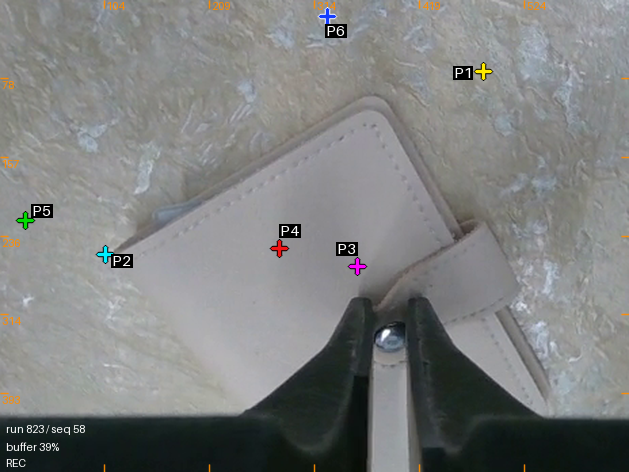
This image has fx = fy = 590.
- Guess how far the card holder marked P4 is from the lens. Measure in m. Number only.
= 0.153
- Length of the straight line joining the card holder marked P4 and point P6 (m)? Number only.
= 0.057
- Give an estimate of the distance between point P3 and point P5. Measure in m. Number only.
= 0.086
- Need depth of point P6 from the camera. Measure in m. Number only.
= 0.134
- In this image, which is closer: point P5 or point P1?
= point P1
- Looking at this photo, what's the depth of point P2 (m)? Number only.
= 0.164
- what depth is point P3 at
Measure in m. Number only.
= 0.153
